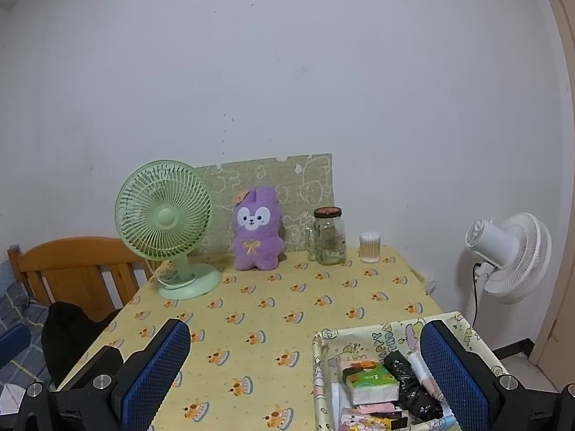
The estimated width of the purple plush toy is 4.8 inches.
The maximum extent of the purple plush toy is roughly 8.9 inches.
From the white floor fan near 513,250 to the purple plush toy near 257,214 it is 29.7 inches.
